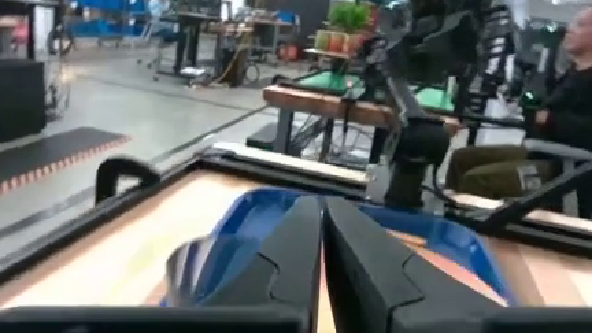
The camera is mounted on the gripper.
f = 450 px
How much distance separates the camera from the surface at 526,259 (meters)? About 0.638 meters.
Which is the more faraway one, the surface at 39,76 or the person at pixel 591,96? It's the surface at 39,76.
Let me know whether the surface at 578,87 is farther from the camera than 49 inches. yes
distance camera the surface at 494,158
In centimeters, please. 208.9 centimeters.
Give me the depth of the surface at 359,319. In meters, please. The surface at 359,319 sits about 0.076 meters away.
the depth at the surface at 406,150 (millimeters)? Roughly 709 millimeters.
